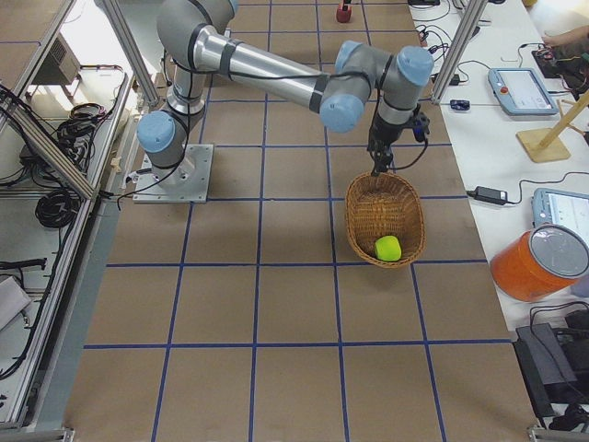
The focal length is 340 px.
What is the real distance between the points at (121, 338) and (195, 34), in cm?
81.3
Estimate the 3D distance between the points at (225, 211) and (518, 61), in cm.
160.2
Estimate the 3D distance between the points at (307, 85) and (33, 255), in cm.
186.7
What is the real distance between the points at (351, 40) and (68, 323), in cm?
192.3
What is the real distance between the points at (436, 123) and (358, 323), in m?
0.861
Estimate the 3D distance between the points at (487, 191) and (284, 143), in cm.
77.9
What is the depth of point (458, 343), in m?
0.944
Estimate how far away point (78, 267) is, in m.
1.906
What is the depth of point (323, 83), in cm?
64.5
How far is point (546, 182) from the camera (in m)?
1.304
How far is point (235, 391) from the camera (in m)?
0.891
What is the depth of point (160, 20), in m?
0.685
